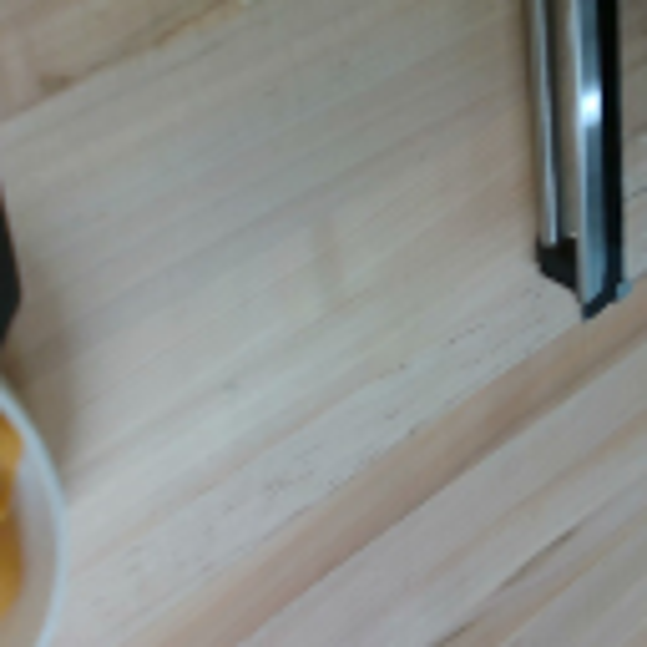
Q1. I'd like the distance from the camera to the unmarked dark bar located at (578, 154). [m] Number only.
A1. 0.294

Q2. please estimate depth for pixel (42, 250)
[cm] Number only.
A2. 25.1

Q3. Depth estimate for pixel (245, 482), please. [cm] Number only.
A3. 31.2

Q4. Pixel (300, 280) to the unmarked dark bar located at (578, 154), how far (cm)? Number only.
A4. 13.7

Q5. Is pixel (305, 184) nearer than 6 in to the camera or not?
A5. Nope.

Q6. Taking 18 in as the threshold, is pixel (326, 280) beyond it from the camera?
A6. Nope.

